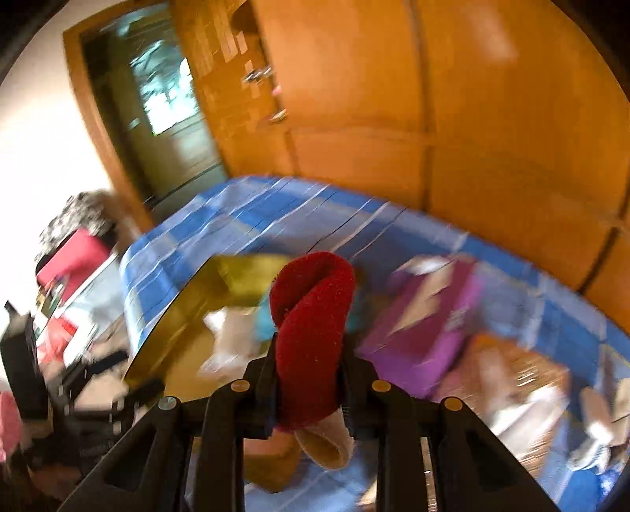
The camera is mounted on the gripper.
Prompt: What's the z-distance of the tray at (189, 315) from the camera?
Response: 36.9 centimetres.

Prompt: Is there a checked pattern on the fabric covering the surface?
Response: Yes, it's checked.

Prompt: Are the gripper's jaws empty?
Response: No, they are holding a soft red item.

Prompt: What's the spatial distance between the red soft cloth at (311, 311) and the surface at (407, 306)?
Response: 9.0 centimetres.

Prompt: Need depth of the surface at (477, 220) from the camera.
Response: 35.8 centimetres.

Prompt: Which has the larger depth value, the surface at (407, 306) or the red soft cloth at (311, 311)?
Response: The surface at (407, 306).

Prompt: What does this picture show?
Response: A black gripper holds a soft red item above a cluttered surface with a checked cover, with wooden panels and a doorway behind.

